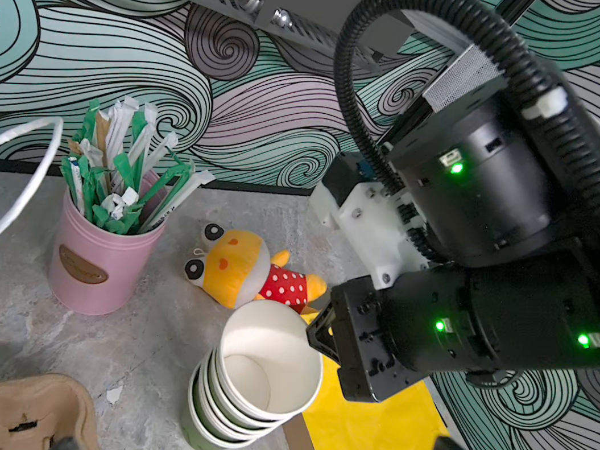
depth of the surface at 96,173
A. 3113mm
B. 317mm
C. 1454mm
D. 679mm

B.

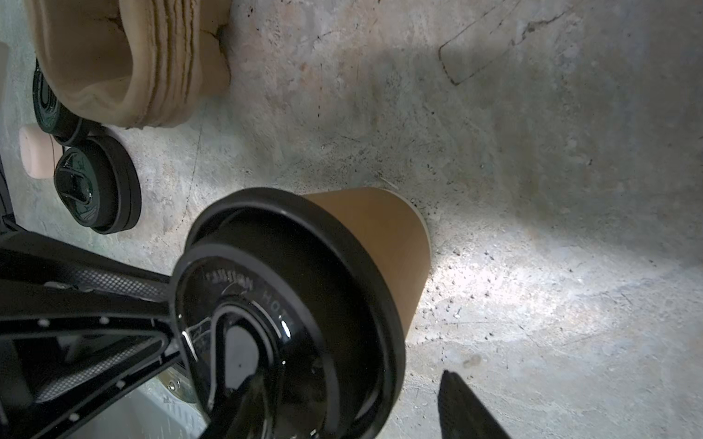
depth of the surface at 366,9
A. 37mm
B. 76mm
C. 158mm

C.

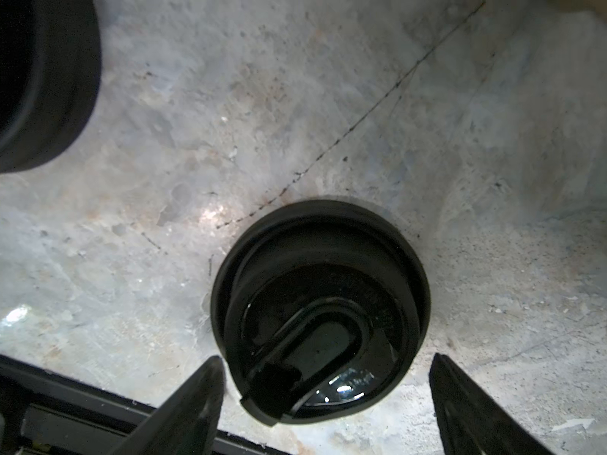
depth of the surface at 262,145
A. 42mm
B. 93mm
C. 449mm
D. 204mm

B.

